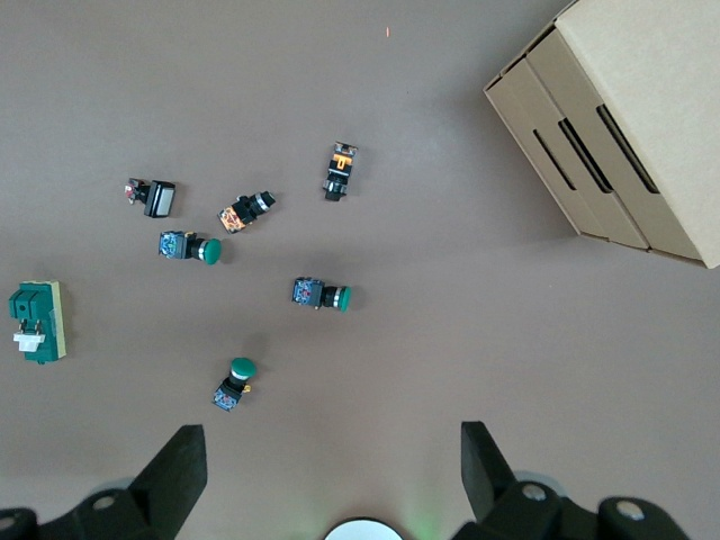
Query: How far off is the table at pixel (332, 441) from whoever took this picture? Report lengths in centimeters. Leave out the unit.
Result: 68.5
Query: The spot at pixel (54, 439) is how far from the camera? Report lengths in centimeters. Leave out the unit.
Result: 70.6
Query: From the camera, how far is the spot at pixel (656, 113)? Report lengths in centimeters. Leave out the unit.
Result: 33.5
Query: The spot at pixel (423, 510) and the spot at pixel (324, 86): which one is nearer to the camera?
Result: spot at pixel (324, 86)
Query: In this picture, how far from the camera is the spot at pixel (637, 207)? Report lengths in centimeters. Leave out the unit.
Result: 40.3
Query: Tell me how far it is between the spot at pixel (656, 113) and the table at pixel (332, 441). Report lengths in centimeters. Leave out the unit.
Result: 59.3
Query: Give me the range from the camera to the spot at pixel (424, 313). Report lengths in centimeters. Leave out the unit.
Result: 63.6
